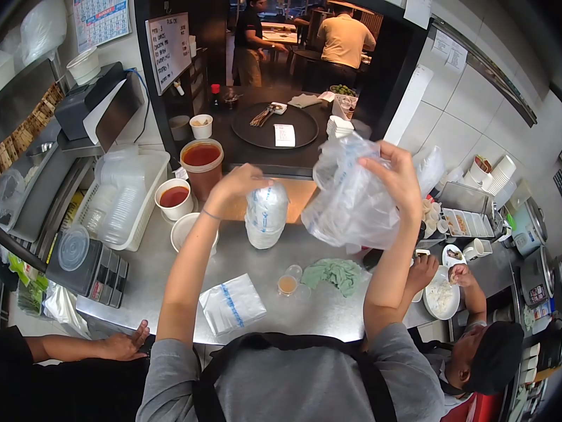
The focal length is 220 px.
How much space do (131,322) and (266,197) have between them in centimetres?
55.4

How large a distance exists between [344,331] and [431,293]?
1.246ft

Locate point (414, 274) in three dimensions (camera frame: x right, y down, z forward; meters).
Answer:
(0.375, 0.175, 0.505)

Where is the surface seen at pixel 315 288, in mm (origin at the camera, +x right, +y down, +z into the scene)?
(104, 228, 606)

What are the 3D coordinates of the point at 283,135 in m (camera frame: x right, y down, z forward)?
(0.013, -0.311, 0.859)

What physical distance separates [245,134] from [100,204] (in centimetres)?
66.0

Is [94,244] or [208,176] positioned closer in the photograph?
[94,244]

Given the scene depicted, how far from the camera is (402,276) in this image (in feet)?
1.037

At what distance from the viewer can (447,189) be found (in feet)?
2.605

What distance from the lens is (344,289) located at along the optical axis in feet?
1.988

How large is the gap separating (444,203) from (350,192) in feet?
2.889

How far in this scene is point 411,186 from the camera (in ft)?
0.867

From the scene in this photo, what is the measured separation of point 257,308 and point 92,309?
574mm

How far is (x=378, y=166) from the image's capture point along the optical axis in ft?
0.958

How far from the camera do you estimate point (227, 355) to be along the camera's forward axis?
0.235m

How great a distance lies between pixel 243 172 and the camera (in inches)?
15.43

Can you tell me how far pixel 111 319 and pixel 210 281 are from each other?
377 mm

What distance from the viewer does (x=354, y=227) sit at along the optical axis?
0.323 m

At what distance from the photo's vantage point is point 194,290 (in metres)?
0.321
